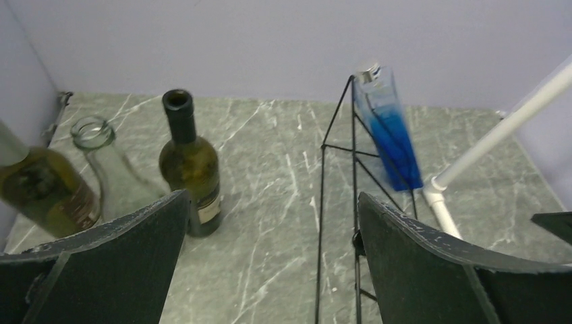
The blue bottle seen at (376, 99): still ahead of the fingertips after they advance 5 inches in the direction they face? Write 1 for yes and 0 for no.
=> 1
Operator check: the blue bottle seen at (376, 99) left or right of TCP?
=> Right
